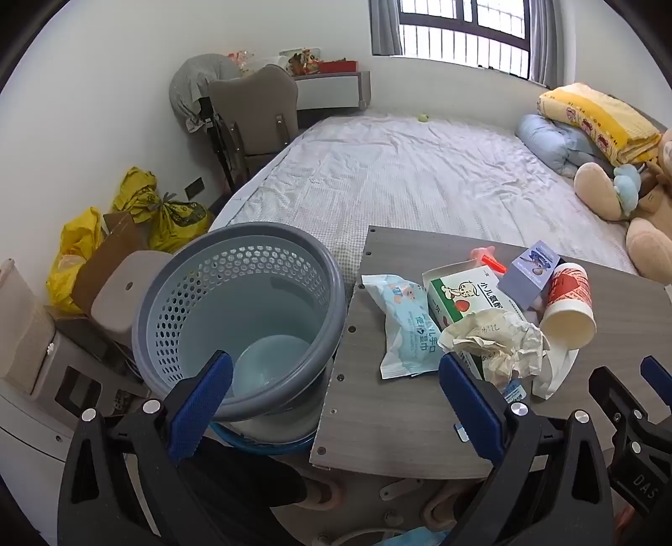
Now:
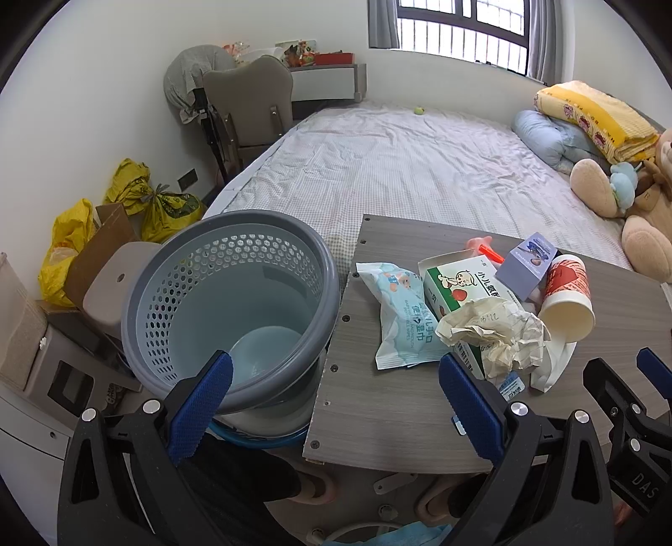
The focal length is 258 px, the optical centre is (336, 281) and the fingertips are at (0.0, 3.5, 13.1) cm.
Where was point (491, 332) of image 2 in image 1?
[492, 342]
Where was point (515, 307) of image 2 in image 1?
[516, 317]
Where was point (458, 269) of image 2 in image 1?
[461, 280]
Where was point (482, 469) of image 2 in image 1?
[485, 474]
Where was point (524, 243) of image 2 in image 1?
[527, 252]
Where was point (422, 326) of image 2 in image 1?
[426, 337]
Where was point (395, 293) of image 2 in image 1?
[399, 305]
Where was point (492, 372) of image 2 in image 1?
[492, 381]
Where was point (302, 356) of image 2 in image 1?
[310, 365]
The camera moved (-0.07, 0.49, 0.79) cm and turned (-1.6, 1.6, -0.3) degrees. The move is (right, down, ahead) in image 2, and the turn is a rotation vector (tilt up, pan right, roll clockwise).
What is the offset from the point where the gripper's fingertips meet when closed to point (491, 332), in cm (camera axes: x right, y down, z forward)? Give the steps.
In image 1: (492, 342)
Lens distortion: too large to triangulate
Estimated depth ≈ 15.7 cm
Right of the camera ≈ 11.1 cm
Down from the camera ≈ 3.6 cm
From the fingertips = (right, down, depth) - fingertips = (11.1, 3.6, 15.7) - (0.0, 3.5, 13.1) = (11.1, 0.1, 2.6) cm
If I closed now, would that point be between the fingertips? no
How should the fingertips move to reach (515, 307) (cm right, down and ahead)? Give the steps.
In image 1: (516, 317)
Lens distortion: too large to triangulate
Estimated depth ≈ 16.7 cm
Right of the camera ≈ 14.2 cm
Down from the camera ≈ 2.1 cm
From the fingertips = (right, down, depth) - fingertips = (14.2, 2.1, 16.7) - (0.0, 3.5, 13.1) = (14.2, -1.4, 3.6) cm
If I closed now, would that point be between the fingertips? no
